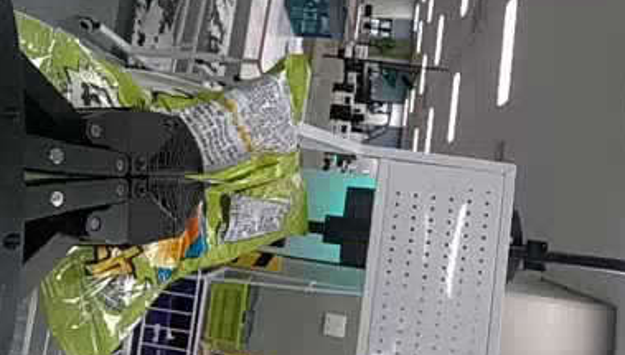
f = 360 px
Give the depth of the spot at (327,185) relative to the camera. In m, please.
2.28 metres

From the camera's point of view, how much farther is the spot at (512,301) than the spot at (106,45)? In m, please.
0.37 metres

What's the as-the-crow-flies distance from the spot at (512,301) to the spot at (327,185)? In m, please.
1.27 metres

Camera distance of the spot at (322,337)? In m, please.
2.15 metres

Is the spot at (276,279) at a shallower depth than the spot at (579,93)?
yes

